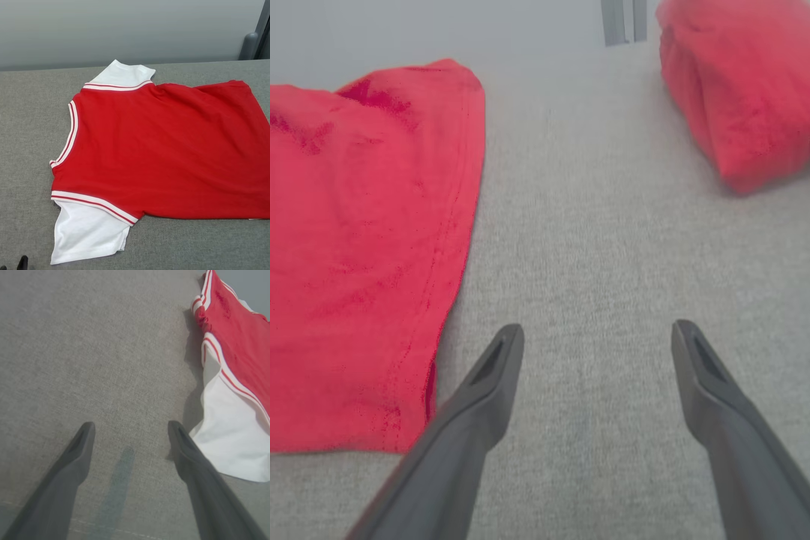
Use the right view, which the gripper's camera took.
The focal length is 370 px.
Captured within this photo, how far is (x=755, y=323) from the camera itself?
0.136m

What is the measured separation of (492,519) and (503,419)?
0.191 ft

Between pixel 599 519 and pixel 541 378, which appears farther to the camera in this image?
pixel 541 378

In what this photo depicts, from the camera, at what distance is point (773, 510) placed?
0.161 feet

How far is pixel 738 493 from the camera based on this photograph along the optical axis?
56 millimetres

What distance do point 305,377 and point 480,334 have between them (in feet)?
0.246

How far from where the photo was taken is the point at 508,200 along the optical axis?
0.212 m

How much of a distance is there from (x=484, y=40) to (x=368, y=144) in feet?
1.499

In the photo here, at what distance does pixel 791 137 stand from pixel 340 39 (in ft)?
2.304

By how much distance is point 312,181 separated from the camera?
0.867 feet

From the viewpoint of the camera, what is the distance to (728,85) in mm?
173

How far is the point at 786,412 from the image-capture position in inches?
4.47

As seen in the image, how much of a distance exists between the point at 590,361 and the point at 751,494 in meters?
0.091

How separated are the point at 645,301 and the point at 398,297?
0.113 metres

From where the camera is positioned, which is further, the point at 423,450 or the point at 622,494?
the point at 622,494

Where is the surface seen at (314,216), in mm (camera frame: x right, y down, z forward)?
(-130, -30, 237)

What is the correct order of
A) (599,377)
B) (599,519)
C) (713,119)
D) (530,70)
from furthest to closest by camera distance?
(530,70), (713,119), (599,377), (599,519)

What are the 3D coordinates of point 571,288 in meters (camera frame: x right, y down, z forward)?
(0.014, 0.008, 0.165)

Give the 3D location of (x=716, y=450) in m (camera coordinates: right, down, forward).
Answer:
(0.036, 0.037, 0.069)

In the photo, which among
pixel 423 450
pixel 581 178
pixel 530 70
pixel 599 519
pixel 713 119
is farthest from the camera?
pixel 530 70

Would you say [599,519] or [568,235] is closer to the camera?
[599,519]

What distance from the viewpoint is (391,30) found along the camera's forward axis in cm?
62.5

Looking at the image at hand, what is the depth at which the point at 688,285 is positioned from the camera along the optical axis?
15.3 cm
